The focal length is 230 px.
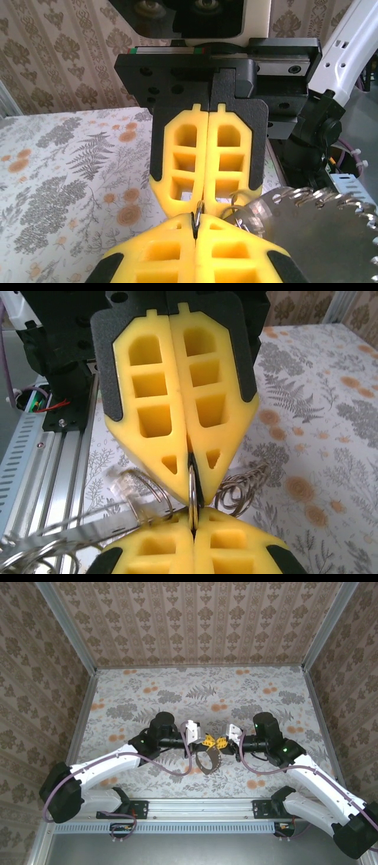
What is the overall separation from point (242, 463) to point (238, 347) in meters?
0.303

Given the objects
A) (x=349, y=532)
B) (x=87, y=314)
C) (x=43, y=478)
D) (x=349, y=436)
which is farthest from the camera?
(x=349, y=436)

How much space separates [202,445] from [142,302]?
0.178 feet

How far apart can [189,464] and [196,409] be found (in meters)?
0.018

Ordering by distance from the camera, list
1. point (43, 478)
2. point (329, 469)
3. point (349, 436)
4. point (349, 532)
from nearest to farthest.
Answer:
1. point (349, 532)
2. point (43, 478)
3. point (329, 469)
4. point (349, 436)

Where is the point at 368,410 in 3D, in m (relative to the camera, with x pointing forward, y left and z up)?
(0.452, -0.353, 0.044)

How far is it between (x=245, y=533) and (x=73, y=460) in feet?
1.163

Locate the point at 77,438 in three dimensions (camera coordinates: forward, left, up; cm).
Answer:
(39.0, 19.2, -1.0)

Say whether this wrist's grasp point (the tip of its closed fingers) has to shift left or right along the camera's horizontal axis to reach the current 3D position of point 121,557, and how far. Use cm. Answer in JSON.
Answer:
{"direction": "left", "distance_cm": 1.9}

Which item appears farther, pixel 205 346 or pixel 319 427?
pixel 319 427

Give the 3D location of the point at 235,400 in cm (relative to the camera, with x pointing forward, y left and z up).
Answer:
(7.7, -1.5, 1.1)

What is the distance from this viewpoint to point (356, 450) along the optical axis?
386mm

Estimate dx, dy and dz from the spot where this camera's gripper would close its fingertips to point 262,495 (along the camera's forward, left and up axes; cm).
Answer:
(23.7, -10.2, -5.5)

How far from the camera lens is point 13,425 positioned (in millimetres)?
402

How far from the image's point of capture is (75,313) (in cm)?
9.3

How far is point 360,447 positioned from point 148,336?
0.441m

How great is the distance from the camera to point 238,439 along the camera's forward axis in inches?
3.01

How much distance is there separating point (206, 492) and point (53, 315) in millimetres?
92

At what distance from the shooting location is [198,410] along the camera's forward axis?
0.081m

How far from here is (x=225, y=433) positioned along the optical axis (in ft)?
0.249

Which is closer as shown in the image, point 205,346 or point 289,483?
point 205,346

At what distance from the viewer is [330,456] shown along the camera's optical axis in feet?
1.234

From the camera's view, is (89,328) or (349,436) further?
(349,436)

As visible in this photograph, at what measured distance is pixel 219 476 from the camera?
0.074m

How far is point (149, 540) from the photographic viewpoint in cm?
7.1

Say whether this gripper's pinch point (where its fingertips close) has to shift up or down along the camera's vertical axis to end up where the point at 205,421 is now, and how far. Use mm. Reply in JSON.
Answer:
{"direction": "up", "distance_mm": 40}

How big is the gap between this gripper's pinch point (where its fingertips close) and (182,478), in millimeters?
29
